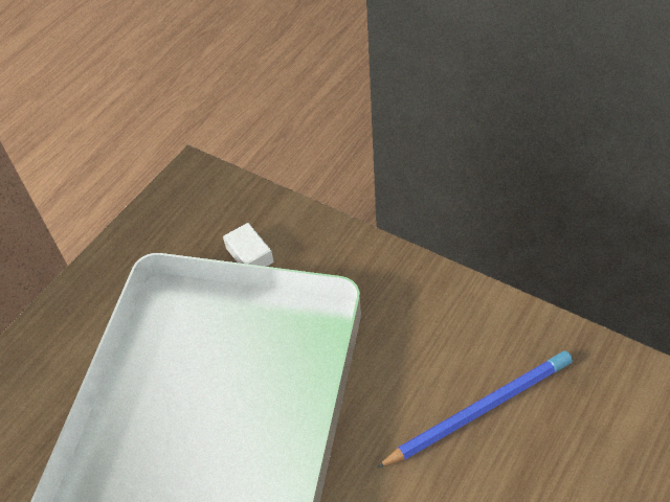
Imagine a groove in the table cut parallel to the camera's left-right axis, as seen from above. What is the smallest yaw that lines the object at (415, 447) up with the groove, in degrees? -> 30
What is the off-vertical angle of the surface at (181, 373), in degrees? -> 90
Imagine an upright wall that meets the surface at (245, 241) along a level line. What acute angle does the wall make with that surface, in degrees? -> 90
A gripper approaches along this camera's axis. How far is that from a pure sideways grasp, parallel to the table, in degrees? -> 52
